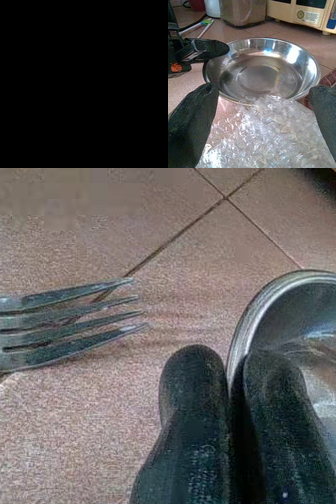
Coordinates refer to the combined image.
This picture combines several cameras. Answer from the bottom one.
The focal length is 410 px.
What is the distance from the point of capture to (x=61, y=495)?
106mm

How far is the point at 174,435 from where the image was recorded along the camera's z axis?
6.7 cm

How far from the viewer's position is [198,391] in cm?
7.9

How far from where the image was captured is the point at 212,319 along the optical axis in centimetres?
16.2

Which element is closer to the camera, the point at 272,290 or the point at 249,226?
the point at 272,290

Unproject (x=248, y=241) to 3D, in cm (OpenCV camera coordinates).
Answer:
(4.2, -5.0, 21.0)

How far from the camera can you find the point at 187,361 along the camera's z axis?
0.094m

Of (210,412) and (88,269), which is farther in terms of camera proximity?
(88,269)

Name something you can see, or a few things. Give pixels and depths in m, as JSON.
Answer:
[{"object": "fork", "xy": [15, 323], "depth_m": 0.125}]

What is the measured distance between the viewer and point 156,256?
6.72 inches

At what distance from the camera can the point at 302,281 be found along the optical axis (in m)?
0.143

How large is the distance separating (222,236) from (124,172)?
0.178ft

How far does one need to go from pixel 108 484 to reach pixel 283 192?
0.220 m

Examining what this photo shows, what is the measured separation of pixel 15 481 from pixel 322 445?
0.256 ft

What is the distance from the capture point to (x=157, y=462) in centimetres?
6.4

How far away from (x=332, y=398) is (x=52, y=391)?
0.363 feet

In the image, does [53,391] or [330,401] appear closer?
[53,391]

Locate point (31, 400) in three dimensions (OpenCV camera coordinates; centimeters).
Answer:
(-3.8, 1.8, 11.6)
